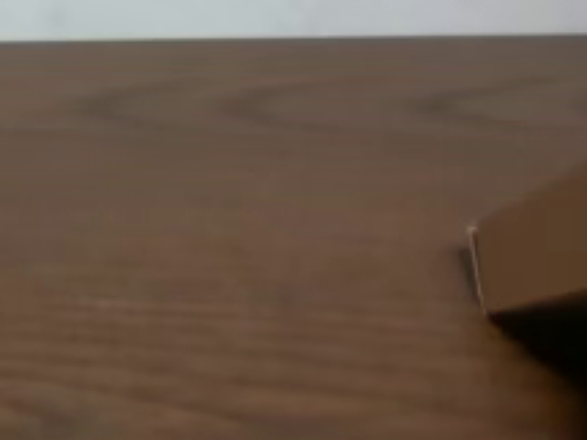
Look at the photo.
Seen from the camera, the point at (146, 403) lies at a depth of 0.33 m.
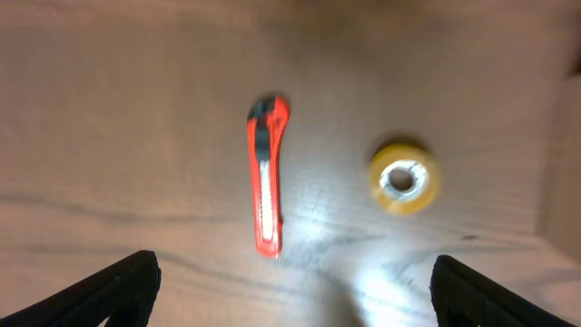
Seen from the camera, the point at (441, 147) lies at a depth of 0.25 m.
